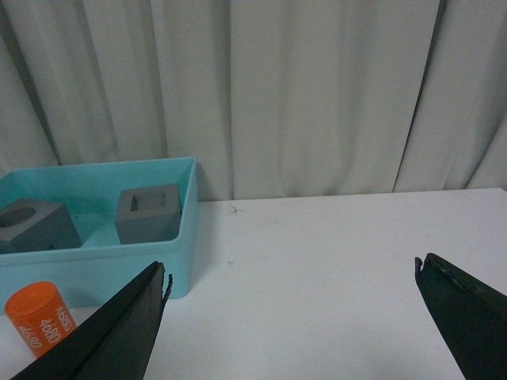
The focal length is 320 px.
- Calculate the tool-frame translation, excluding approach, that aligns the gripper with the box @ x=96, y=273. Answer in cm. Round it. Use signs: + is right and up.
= (-20, -20)
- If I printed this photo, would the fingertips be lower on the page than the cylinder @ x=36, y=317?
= no
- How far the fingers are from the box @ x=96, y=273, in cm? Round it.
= 34
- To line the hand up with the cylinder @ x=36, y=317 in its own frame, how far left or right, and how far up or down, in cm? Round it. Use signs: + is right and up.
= (-22, -19)
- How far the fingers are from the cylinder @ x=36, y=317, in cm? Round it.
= 32
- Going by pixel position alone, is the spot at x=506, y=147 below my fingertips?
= no
